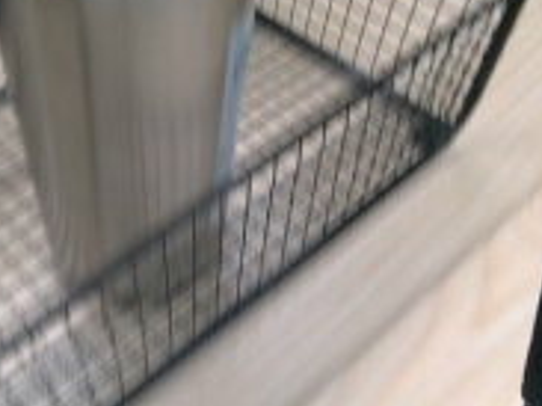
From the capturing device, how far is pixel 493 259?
346 mm

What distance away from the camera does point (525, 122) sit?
41.6cm

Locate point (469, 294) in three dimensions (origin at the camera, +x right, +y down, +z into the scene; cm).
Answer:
(9.4, 4.5, 33.3)

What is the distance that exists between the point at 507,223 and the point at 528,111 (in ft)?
0.306

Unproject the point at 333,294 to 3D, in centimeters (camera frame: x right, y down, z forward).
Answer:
(2.9, 4.5, 32.0)

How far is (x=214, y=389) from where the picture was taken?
0.938 feet

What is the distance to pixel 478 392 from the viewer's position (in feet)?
0.989

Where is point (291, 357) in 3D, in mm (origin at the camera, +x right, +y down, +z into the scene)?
(9, 71, 297)

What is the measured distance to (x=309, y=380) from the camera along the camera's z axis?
29.0 cm

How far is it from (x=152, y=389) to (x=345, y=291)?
0.104m

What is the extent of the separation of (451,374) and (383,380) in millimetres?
33

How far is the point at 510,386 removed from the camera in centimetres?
30.5

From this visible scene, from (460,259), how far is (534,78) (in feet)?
0.524

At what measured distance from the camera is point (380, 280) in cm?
32.9

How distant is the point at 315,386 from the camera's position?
0.289 meters

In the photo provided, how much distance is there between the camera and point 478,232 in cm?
35.7
